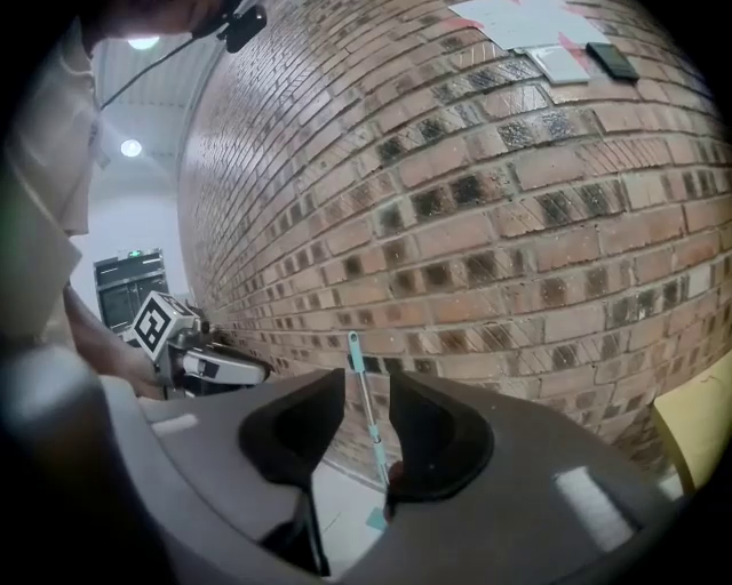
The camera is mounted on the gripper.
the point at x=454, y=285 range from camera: 268 mm
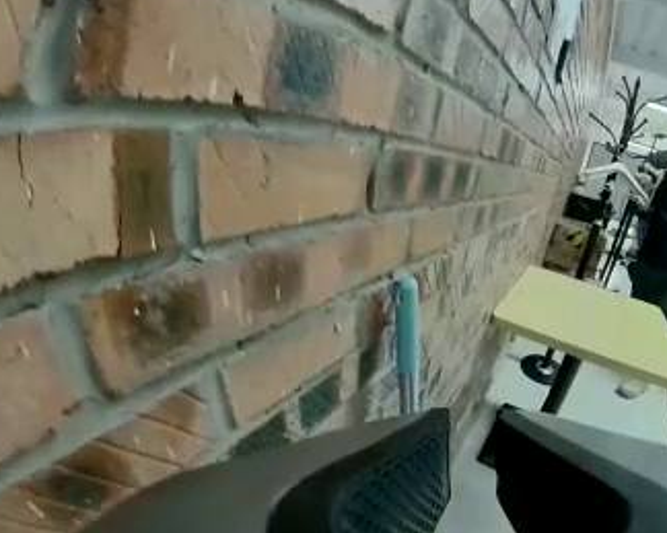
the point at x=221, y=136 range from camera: 137 mm
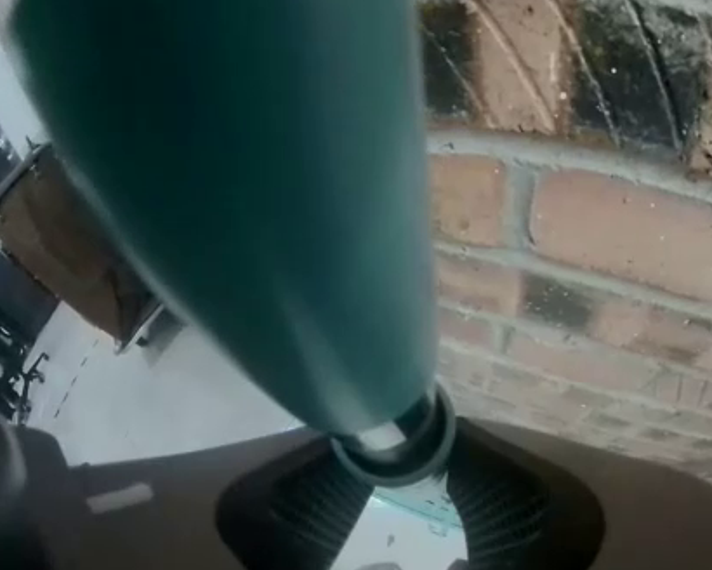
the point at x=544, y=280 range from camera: 118 mm
